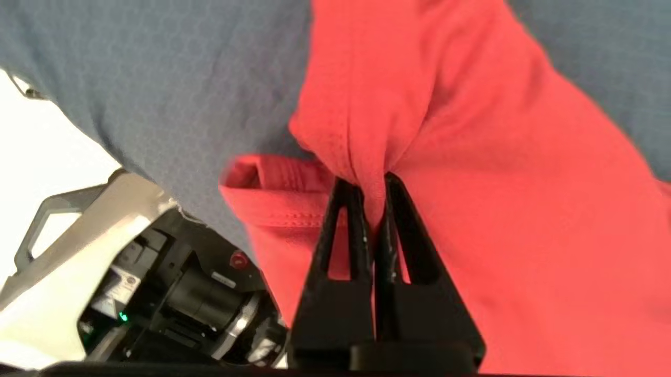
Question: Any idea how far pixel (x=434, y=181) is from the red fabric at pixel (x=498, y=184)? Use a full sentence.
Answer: The direct distance between pixel (x=434, y=181) and the red fabric at pixel (x=498, y=184) works out to 3.0 cm.

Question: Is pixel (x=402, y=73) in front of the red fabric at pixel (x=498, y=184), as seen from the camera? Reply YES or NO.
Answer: YES

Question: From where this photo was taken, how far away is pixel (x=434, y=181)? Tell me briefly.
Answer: Measured from the camera, pixel (x=434, y=181) is 15.3 cm away.

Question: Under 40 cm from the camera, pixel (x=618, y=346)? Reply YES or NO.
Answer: YES

